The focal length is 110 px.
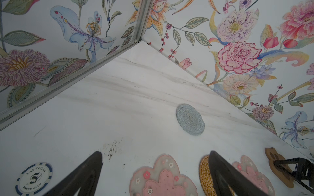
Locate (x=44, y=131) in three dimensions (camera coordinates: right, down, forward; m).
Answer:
(-0.210, 0.064, 0.209)

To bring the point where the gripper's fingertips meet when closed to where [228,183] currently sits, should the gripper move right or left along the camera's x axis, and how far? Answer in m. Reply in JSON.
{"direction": "right", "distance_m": 0.048}

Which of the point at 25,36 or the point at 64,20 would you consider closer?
the point at 25,36

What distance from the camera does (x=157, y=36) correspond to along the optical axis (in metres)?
0.552

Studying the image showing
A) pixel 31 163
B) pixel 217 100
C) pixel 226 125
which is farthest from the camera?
pixel 217 100

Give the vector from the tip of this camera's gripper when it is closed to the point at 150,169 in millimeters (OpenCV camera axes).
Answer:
(-11, 103, 149)

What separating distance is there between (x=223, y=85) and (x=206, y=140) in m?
0.328

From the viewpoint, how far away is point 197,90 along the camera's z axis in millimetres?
489

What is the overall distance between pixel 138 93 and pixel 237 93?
50.8cm

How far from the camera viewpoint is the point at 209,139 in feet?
1.176

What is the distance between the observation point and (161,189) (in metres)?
0.231

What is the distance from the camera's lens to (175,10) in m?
0.467

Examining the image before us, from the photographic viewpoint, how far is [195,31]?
1.577ft

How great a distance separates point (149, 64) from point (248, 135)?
1.614 ft

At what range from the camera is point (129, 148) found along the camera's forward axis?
251 millimetres

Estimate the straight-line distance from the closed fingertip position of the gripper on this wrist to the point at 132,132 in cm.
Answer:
19.1

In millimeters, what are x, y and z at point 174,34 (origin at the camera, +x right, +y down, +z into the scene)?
(91, -266, 518)

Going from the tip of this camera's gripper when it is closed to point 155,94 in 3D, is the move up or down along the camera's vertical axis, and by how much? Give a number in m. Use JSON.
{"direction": "up", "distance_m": 0.054}

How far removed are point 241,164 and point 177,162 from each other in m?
0.238

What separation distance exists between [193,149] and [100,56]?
0.446m

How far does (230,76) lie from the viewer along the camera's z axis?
0.523m

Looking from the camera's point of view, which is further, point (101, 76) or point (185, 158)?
point (101, 76)

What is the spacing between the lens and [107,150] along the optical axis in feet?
0.761

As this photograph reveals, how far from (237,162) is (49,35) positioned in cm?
59.9

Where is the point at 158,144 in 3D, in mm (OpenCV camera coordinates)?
(9, 118, 283)

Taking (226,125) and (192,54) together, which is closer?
(226,125)

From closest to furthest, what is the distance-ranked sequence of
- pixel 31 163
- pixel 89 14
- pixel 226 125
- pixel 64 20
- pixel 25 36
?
pixel 31 163, pixel 25 36, pixel 64 20, pixel 89 14, pixel 226 125
